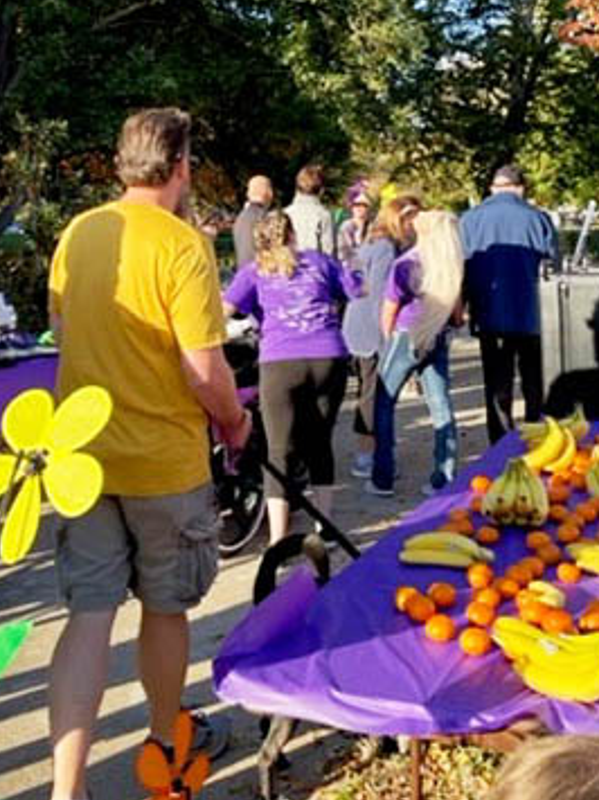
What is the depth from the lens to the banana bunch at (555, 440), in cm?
392.2
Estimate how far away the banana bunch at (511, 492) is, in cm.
327.5
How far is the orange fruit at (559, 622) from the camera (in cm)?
235.9
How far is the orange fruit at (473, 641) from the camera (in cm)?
233.8
